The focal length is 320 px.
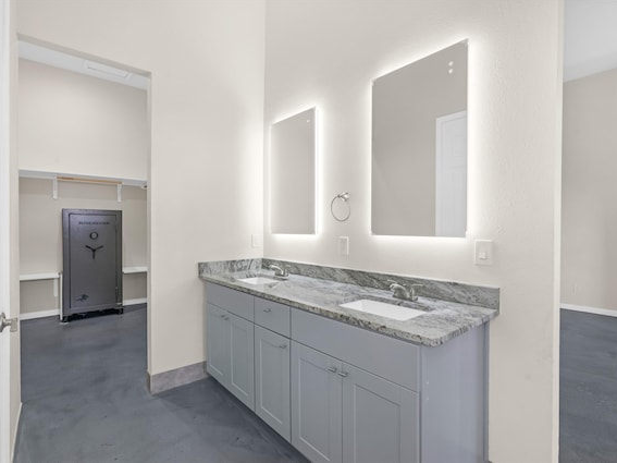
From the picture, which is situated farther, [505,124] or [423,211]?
[423,211]

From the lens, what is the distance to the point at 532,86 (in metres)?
1.53

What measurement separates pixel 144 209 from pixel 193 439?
410 cm

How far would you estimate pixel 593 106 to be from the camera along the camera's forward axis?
4.87 m

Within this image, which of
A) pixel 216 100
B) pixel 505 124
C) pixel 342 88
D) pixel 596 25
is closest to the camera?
pixel 505 124

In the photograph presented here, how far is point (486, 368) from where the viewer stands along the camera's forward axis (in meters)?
1.67

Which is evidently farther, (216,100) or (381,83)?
(216,100)

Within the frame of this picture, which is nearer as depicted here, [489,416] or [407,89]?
[489,416]

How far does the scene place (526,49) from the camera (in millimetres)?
1548

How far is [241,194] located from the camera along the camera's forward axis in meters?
3.04

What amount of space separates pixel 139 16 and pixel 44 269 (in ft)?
12.3

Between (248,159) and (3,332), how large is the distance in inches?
86.7

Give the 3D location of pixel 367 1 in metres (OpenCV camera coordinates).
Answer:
(0.41, -1.60, 2.26)

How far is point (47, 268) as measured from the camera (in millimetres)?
4450

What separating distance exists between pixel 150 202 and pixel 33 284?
10.7 feet

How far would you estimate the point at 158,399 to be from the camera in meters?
2.45

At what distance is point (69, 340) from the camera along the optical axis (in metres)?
3.64

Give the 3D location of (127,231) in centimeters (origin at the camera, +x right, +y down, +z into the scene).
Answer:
(-286, 0, 509)

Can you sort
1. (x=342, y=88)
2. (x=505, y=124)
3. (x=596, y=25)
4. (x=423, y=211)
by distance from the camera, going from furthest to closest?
1. (x=596, y=25)
2. (x=342, y=88)
3. (x=423, y=211)
4. (x=505, y=124)

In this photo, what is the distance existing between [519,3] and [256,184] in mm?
2291

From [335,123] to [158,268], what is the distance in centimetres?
179

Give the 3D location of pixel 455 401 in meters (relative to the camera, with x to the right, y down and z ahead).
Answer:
(0.66, 0.76, 1.46)

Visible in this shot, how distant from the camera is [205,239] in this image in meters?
2.81
